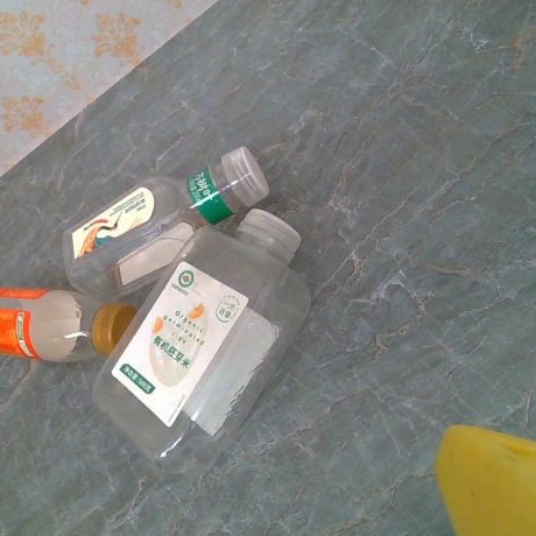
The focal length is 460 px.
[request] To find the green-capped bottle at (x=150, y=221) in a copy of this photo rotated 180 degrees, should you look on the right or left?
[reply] right
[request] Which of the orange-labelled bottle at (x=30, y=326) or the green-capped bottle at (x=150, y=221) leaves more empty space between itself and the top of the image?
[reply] the orange-labelled bottle
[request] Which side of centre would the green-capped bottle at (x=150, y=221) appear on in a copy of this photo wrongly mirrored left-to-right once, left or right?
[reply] right
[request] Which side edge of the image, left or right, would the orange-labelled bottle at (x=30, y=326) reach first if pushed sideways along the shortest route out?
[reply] left
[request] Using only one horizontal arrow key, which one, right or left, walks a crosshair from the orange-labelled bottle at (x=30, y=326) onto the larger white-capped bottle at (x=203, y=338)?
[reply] right
